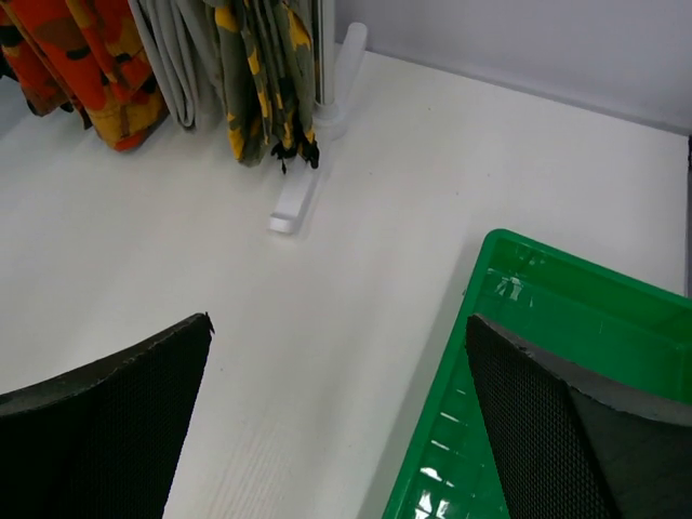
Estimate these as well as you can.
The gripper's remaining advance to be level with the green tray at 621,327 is 15.2 cm.
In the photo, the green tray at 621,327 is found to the right of the gripper.
